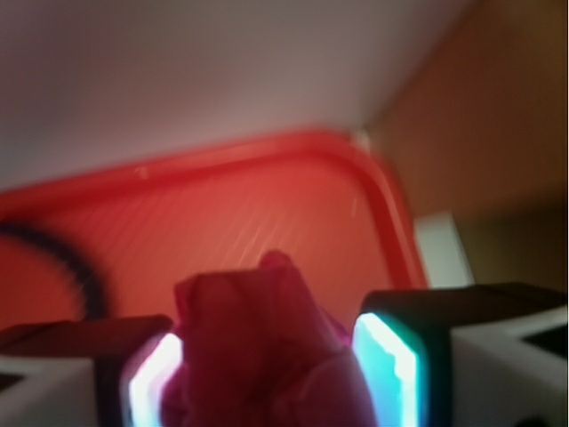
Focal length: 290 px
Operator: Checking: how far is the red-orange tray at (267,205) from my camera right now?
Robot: about 19.7 centimetres
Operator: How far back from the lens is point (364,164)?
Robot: about 19.9 centimetres
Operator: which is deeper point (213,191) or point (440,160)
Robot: point (213,191)
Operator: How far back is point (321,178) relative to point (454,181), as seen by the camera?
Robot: about 4.8 centimetres
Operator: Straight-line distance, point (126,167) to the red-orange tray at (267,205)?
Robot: about 9.4 centimetres
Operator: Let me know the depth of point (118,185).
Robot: about 18.6 centimetres
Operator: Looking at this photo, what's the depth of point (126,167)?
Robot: about 18.6 centimetres
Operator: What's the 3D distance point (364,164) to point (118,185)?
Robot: about 16.3 centimetres
